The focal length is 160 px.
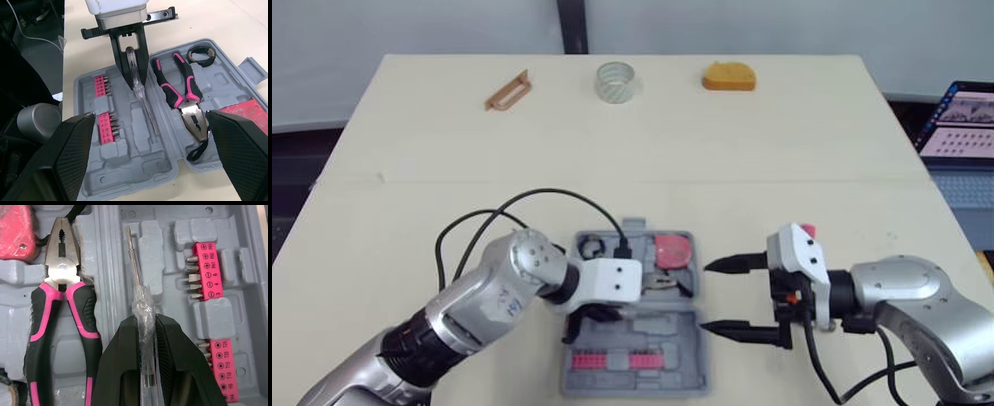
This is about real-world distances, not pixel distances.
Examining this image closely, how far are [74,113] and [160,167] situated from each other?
0.147 m

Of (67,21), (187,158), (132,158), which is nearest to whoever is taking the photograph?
(187,158)

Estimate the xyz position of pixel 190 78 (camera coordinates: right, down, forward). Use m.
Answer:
(0.082, -0.035, 0.240)

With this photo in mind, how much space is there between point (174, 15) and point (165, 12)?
0.011 m

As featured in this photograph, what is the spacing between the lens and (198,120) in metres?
0.205

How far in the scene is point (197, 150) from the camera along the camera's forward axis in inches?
7.60

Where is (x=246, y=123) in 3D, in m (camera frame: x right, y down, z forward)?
(0.050, 0.009, 0.072)

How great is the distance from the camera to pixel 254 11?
14.11 inches

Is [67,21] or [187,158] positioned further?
[67,21]

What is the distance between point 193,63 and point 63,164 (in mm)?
249

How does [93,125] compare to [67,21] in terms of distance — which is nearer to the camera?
[93,125]

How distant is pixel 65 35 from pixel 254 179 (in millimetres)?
485

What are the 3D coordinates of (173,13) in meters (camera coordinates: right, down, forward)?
(0.044, -0.098, 0.178)

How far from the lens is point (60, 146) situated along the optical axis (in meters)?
0.062

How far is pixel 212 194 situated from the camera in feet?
0.597

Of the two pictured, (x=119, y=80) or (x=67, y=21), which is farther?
(x=67, y=21)

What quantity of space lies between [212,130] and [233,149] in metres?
0.023

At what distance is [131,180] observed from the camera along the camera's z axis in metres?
0.198

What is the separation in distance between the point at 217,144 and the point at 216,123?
0.011 metres

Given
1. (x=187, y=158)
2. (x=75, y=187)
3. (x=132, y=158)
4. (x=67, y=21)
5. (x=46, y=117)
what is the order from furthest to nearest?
(x=67, y=21) → (x=46, y=117) → (x=132, y=158) → (x=187, y=158) → (x=75, y=187)

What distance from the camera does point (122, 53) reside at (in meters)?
0.204

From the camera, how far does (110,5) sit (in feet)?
0.434

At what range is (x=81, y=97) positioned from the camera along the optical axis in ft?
0.903
